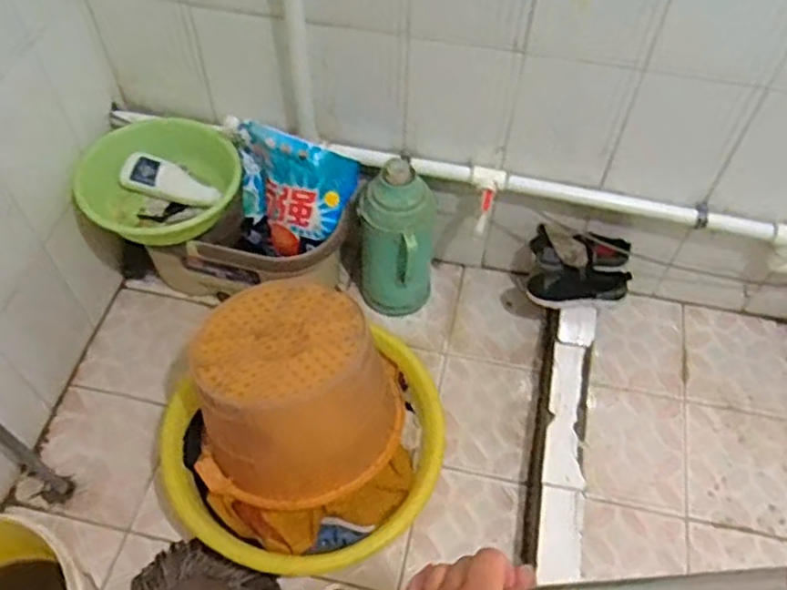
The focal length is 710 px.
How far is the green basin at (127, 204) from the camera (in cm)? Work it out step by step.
Edges: (71, 185), (241, 184)
Actual size ≈ 32.9 cm
Size in the image = sqrt((241 - 71)^2 + (185 - 184)^2) = 170 px
Distance from the camera = focal length * actual size / size in the image = 710 * 32.9 / 170 = 137.4 cm
